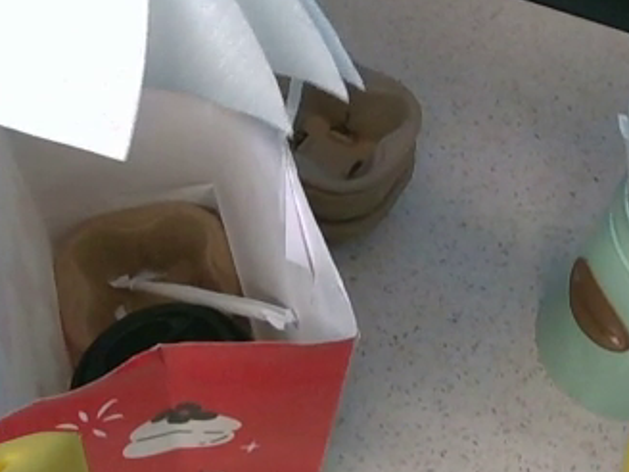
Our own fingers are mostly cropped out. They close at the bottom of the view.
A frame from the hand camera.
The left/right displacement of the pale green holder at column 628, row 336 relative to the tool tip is fifteen centimetres to the right.
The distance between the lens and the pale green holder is forty-one centimetres.
